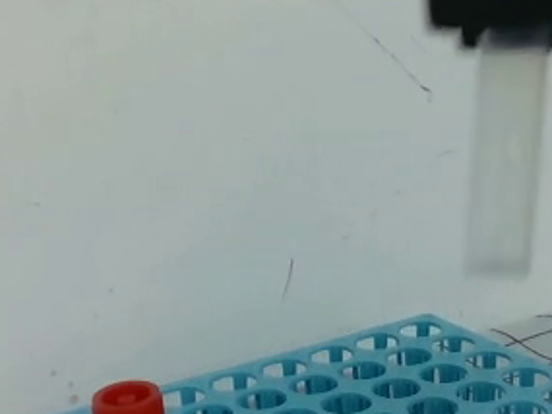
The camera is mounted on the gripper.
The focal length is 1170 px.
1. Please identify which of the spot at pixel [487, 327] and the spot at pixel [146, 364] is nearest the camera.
spot at pixel [146, 364]
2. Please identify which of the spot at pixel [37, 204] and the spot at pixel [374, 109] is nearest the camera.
spot at pixel [37, 204]
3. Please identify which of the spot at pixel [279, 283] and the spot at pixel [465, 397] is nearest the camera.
spot at pixel [465, 397]
